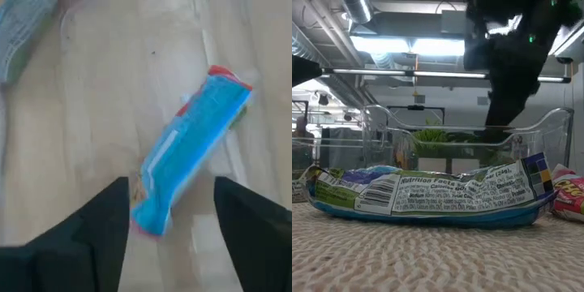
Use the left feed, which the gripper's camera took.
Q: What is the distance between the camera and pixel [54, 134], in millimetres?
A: 202 millimetres
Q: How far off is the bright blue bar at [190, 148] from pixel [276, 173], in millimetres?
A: 73 millimetres
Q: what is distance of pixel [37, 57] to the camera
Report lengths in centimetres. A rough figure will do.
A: 21 centimetres
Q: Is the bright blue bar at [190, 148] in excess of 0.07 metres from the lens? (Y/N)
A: Y
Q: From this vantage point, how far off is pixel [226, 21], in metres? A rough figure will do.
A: 0.20 metres
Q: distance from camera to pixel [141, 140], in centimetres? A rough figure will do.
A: 20 centimetres
